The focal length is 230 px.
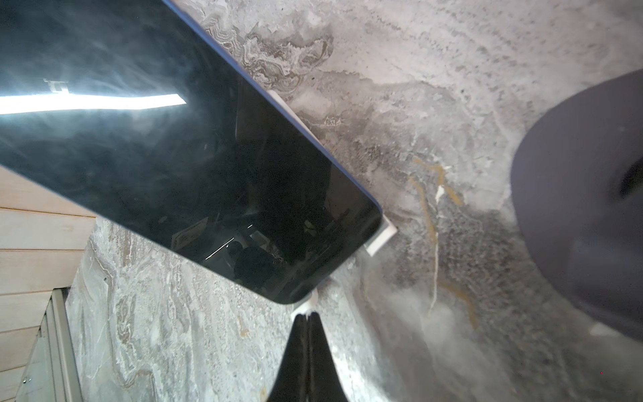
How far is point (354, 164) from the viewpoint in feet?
0.42

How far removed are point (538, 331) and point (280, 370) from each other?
0.296 ft

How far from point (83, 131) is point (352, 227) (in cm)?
9.8

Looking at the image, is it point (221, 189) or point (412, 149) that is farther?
point (412, 149)

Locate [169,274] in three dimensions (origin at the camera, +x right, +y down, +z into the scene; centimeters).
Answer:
(-12.9, 6.9, 21.2)

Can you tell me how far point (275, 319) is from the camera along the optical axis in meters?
0.14

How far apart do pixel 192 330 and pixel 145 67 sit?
183 millimetres

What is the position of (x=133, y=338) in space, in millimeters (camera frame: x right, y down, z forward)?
(-175, 135, 228)

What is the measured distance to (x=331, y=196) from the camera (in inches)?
3.55

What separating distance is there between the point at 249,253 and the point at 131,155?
54 mm

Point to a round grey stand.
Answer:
[573, 208]

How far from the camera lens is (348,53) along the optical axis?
0.14 meters

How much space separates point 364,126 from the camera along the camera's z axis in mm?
129

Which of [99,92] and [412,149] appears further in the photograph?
[412,149]

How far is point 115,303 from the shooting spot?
0.26 meters

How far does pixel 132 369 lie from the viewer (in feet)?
0.72

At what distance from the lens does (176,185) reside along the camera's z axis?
8.0 centimetres

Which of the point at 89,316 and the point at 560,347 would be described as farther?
the point at 89,316
